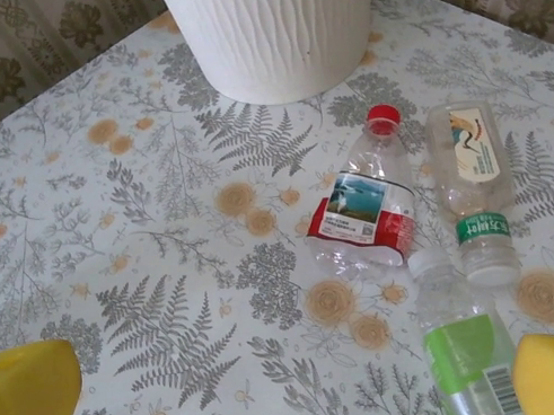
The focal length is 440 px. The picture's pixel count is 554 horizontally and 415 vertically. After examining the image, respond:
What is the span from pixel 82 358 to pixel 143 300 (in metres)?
0.070

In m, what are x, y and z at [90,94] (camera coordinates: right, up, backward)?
(-0.251, 0.153, -0.595)

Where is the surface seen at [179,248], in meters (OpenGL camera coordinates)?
(-0.095, -0.040, -0.439)

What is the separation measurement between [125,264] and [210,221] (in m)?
0.093

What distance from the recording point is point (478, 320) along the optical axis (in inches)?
11.52

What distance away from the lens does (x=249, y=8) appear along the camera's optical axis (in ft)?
1.293

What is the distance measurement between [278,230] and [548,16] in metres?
0.394

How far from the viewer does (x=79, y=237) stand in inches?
18.52

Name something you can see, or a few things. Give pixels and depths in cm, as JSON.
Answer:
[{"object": "bin", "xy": [265, 24], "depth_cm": 41.0}, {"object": "red-label bottle", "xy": [360, 209], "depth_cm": 37.8}, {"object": "green-label bottle", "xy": [466, 373], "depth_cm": 27.8}]

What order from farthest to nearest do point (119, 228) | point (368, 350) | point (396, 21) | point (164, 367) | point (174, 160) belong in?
1. point (396, 21)
2. point (174, 160)
3. point (119, 228)
4. point (164, 367)
5. point (368, 350)

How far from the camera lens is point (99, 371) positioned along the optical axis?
1.277 ft

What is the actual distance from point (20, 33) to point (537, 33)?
68.0 centimetres

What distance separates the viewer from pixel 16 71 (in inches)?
25.20

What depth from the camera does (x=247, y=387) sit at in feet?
1.173

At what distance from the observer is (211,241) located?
1.428ft

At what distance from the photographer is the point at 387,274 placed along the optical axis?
0.382 m

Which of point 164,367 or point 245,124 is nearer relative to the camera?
point 164,367

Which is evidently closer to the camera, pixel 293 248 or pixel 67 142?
pixel 293 248
